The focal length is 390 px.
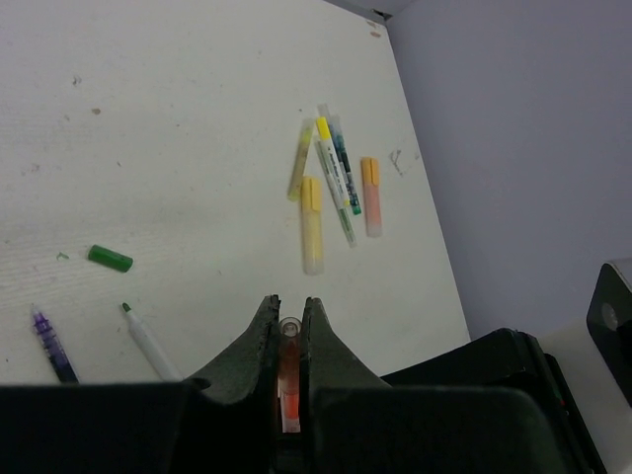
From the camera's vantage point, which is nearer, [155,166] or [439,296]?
[155,166]

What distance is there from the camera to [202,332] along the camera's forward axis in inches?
13.64

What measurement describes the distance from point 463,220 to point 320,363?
27.27 inches

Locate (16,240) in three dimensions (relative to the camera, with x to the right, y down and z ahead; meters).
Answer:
(-0.214, 0.000, 0.266)

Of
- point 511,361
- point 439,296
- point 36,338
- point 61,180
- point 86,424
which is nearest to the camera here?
point 86,424

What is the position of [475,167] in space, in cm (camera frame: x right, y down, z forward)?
(27.6, -13.1, 69.1)

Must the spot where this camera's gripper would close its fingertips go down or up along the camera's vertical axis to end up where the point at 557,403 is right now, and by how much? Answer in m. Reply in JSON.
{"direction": "down", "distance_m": 0.035}

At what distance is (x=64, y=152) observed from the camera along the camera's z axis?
29.8 centimetres

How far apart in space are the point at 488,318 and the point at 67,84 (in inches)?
27.98

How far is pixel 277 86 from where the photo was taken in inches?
18.78

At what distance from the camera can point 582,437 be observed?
0.135 m

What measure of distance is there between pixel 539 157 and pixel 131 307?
625 mm

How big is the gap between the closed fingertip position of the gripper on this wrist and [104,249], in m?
0.220

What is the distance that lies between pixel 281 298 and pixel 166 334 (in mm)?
128

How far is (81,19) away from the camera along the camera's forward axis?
12.87 inches

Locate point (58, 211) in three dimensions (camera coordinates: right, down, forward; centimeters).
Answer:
(-19.8, -2.1, 28.7)

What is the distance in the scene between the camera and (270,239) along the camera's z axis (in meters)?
0.421

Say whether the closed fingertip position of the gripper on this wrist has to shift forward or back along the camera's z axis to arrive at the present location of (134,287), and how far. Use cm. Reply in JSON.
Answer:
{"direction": "forward", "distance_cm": 16.6}

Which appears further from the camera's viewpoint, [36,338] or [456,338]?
[456,338]

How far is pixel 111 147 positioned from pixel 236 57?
0.194m

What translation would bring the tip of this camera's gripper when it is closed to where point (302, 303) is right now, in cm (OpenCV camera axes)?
(-1.4, 4.7, 28.5)

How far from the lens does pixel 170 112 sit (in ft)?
1.207

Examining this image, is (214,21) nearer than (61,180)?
No

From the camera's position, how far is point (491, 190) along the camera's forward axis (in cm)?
67.9

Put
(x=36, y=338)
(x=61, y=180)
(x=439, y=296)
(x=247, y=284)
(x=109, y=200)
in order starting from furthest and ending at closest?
(x=439, y=296)
(x=247, y=284)
(x=109, y=200)
(x=61, y=180)
(x=36, y=338)

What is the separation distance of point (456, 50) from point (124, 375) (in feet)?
2.333

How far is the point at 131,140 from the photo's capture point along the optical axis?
337 millimetres
